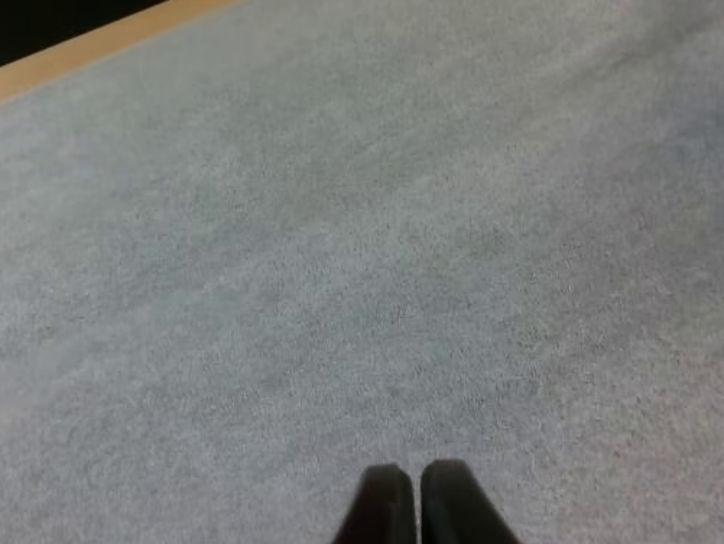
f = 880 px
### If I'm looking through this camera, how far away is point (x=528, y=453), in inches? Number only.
18.3

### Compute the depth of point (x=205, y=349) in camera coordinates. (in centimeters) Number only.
52.6

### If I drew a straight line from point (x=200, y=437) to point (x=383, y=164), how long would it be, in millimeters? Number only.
220

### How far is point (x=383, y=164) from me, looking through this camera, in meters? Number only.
0.594

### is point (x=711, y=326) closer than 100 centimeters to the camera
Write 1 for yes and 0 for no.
1

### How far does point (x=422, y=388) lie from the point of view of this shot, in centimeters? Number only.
49.5

